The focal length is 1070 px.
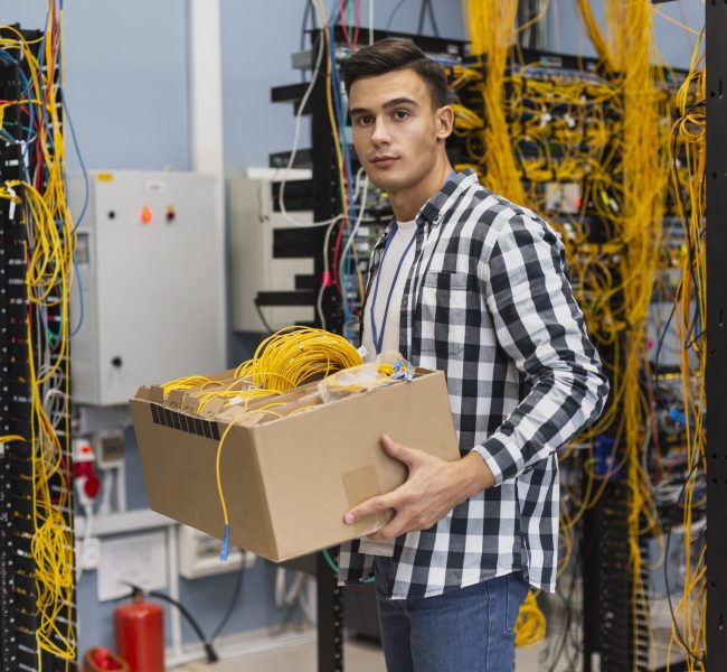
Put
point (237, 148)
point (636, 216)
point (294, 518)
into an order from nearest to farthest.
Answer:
point (294, 518)
point (636, 216)
point (237, 148)

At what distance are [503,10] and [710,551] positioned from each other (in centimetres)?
192

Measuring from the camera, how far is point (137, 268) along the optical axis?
3.81m

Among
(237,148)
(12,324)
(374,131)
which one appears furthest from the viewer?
(237,148)

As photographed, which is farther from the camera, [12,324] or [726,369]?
[12,324]

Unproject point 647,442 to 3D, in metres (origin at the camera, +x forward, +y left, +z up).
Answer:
(3.47, -0.92, -0.35)

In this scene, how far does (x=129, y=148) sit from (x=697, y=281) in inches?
99.2

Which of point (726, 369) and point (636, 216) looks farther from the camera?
point (636, 216)

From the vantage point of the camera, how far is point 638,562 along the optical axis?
3.47m

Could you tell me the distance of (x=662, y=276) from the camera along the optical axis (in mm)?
3764

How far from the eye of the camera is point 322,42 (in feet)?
9.86

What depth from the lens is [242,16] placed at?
4.28m

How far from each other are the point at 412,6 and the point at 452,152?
6.06 ft

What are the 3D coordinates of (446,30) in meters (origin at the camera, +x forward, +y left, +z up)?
(4.88, -0.38, 1.39)

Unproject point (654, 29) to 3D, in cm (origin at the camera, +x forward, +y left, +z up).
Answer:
(461, -125, 132)

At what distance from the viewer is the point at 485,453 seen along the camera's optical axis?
158cm

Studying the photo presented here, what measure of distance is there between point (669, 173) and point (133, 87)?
6.45ft

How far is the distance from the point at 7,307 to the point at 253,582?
2.00 meters

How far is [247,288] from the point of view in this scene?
4.22 metres

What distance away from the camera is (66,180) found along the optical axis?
12.3ft

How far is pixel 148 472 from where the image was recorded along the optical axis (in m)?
1.81

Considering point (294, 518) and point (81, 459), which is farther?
point (81, 459)

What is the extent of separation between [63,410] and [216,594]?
5.26 ft
